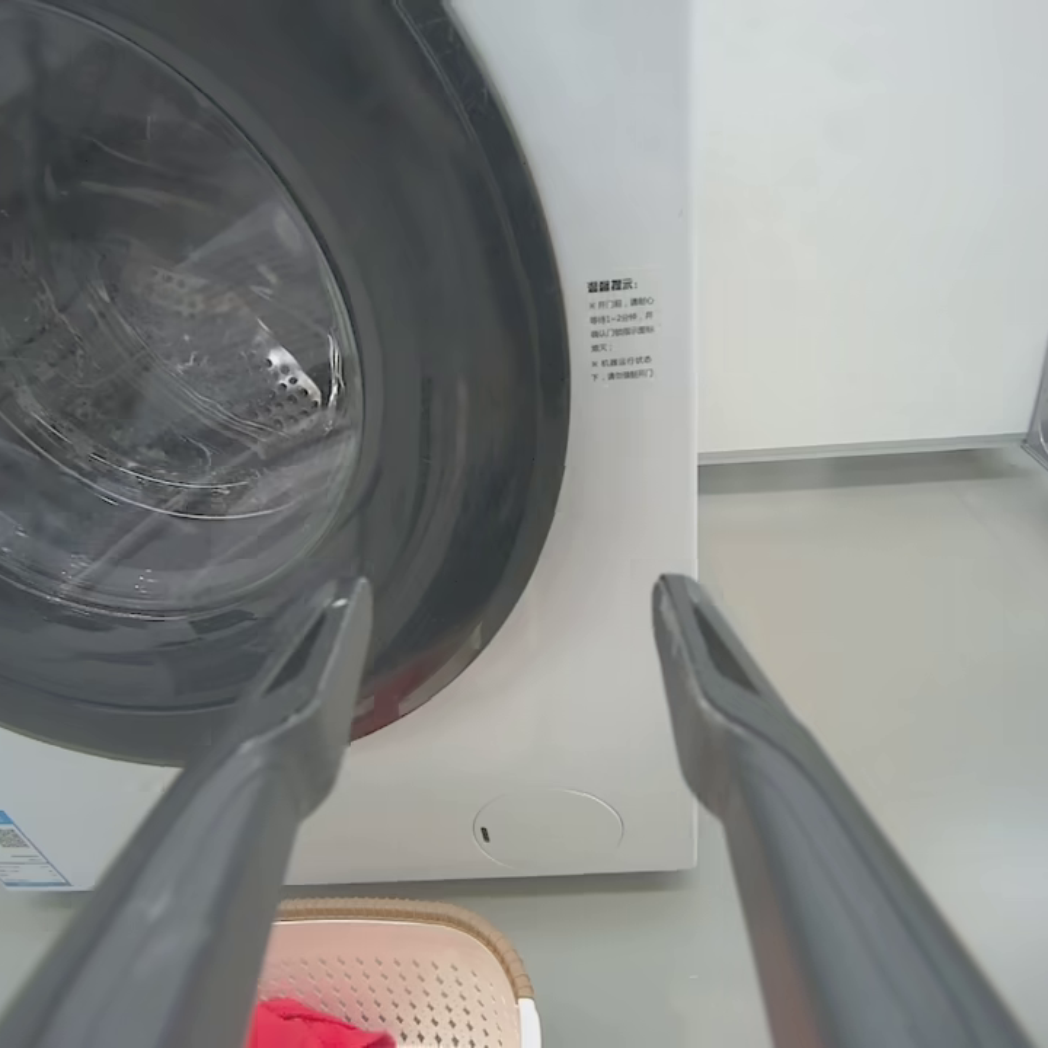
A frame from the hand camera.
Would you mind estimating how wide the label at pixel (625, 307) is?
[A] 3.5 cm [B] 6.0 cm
[A]
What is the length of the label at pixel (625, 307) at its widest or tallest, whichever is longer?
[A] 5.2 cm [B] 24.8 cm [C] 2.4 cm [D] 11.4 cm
[A]
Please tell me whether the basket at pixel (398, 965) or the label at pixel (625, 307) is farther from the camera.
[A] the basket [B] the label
[A]
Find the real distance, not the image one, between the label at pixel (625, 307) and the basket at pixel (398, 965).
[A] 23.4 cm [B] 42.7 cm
[B]
